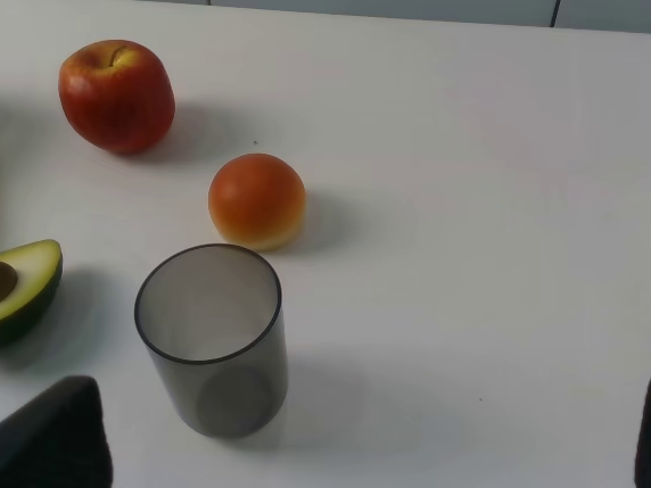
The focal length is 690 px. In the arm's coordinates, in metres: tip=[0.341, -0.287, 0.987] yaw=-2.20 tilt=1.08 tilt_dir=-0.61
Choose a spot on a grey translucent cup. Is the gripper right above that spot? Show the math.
Grey translucent cup: pixel (214, 335)
Where the gripper would land: below the picture
Offset right in the picture ~ -0.078 m
Offset up in the picture ~ 0.148 m
Picture right, in the arm's axes = (cos(yaw), sin(yaw)) = (cos(-2.20), sin(-2.20)) = (-0.589, -0.808)
Picture up, in the arm's axes = (-sin(yaw), cos(yaw)) = (0.808, -0.589)
Move = offset right * picture right + offset up * picture up = -0.078 * (-0.589, -0.808) + 0.148 * (0.808, -0.589) = (0.166, -0.024) m
Target = tip + move = (0.341, -0.287) + (0.166, -0.024) = (0.507, -0.311) m
Length of the move = sqrt(0.166**2 + (-0.024)**2) = 0.168 m
Lined up (within 0.02 m)? 0.168 >= 0.02, so no
